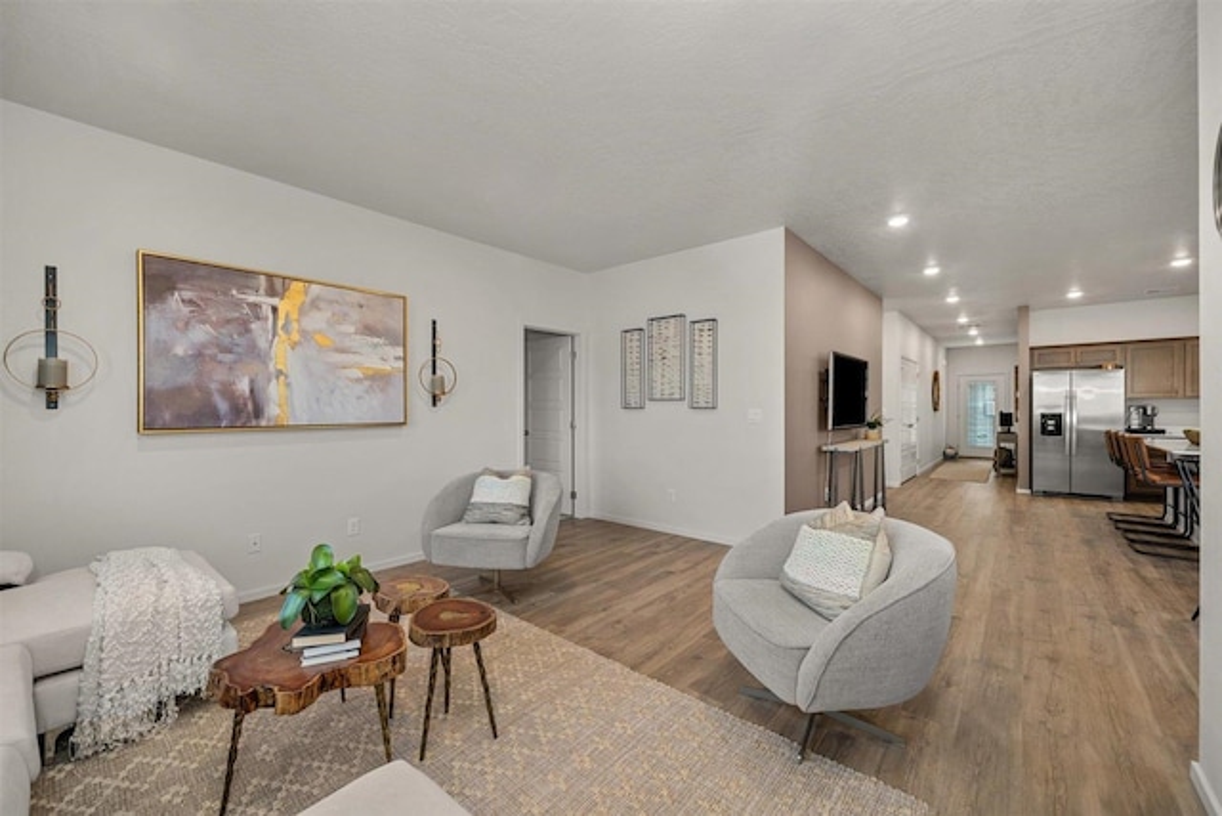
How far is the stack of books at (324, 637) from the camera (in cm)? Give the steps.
Edges: (288, 648), (368, 619)
True size ≈ 27.1 cm
Size in the image = sqrt((368 - 288)^2 + (648 - 619)^2) = 85 px
Focal length ≈ 510 px
Distance = focal length * true size / size in the image = 510 * 27.1 / 85 = 162.6 cm
